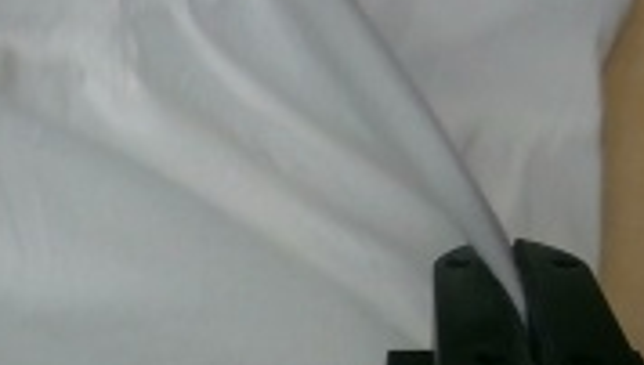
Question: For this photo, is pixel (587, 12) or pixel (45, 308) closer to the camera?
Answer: pixel (45, 308)

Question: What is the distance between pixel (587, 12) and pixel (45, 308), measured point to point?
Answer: 16.9 centimeters

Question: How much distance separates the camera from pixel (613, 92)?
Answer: 21.5 centimeters

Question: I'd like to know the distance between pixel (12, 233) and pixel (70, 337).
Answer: 3.6 centimeters

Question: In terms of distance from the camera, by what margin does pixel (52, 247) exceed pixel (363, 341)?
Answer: 3.0 centimeters

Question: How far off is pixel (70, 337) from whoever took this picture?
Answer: 18.9 centimeters

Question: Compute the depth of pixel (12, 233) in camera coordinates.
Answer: 20.8 centimeters

